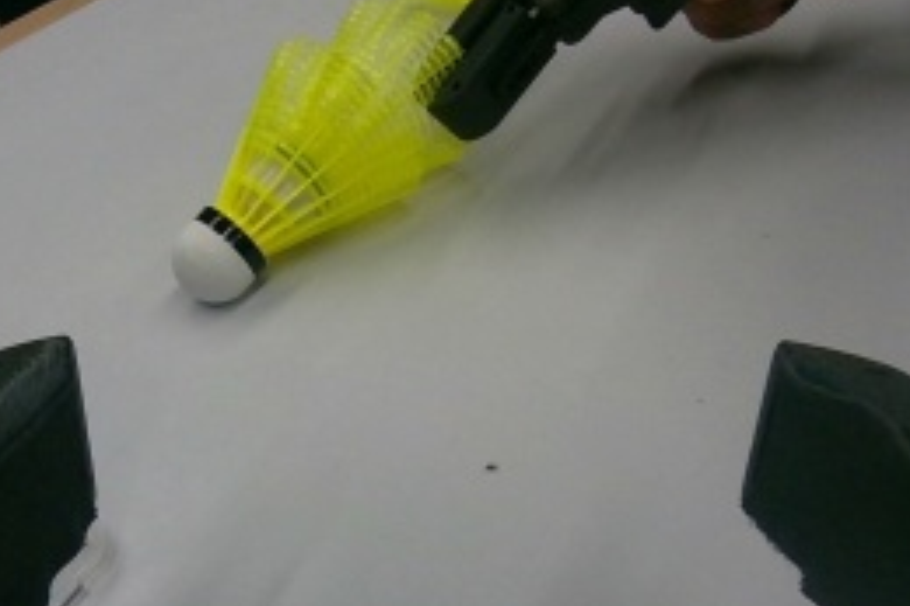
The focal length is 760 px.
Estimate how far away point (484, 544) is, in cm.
17.5
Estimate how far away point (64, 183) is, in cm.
32.2
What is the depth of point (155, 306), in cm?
25.4
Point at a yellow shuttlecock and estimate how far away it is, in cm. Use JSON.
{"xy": [341, 145], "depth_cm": 24.0}
